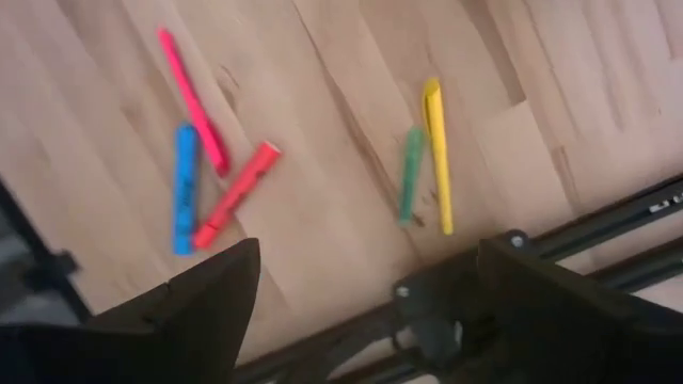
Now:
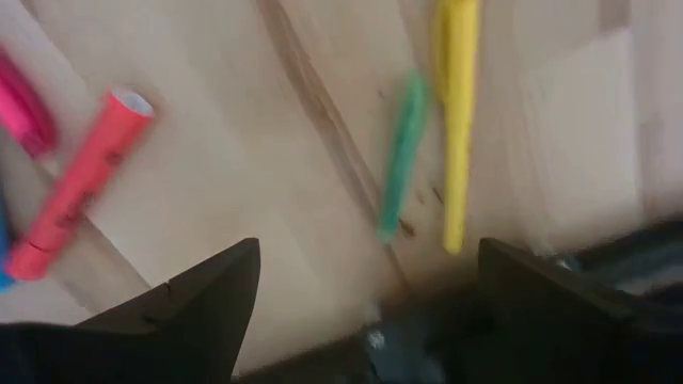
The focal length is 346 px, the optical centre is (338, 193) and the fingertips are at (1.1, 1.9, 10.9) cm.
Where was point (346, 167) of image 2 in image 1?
[379, 182]
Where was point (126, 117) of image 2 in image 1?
[271, 152]
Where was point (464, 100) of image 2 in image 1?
[441, 139]
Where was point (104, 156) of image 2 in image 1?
[255, 173]
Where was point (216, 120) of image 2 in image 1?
[310, 156]
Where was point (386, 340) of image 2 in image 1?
[409, 290]
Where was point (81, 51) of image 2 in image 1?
[250, 123]
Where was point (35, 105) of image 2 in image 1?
[224, 150]
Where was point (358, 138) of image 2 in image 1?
[385, 164]
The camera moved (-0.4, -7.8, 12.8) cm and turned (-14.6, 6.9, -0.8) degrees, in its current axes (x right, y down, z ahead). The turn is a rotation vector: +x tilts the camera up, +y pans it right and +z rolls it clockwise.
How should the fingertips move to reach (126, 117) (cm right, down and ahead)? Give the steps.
Same point in image 1: (271, 152)
Lens distortion: small
Without the rotation = (271, 152) rotated by (14.6, -6.9, 0.8) degrees = (221, 53)
Shift in x = 221 - 126 = 95 px
Pixels from centre = 221 - 338 = -117 px
Depth = (focal length × move right - pixels from centre × move ahead) / shift = (346 × (-0.4) - (-117) × 12.8) / 95 = (-138.4 - (-1497.6)) / 95 = 1359.2 / 95 = 14.3 cm
Right of the camera ≈ -8.9 cm
Down from the camera ≈ -3.2 cm
Offset = (right, down, depth) - fingertips = (-8.9, -3.2, 14.3) - (1.1, 1.9, 10.9) = (-10.0, -5.1, 3.4) cm
Would closing now pinch that exact spot? no
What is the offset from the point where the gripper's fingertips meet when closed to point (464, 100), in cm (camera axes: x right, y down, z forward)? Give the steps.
Same point in image 1: (441, 139)
Lens distortion: small
Without the rotation = (441, 139) rotated by (14.6, -6.9, 0.8) degrees = (404, 47)
Shift in x = 404 - 464 = -60 px
Pixels from centre = 404 - 338 = 66 px
Depth = (focal length × move right - pixels from centre × move ahead) / shift = (346 × (-0.4) - 66 × 12.8) / (-60) = (-138.4 - 844.8) / (-60) = -983.2 / (-60) = 16.4 cm
Right of the camera = (x - centre x) × depth / focal length = (464 - 338) × 16.4 / 346 = 6.0 cm
Down from the camera = (y - centre y) × depth / focal length = (100 - 193) × 16.4 / 346 = -4.4 cm
Offset = (right, down, depth) - fingertips = (6.0, -4.4, 16.4) - (1.1, 1.9, 10.9) = (4.9, -6.3, 5.5) cm
Would closing now pinch that exact spot? no
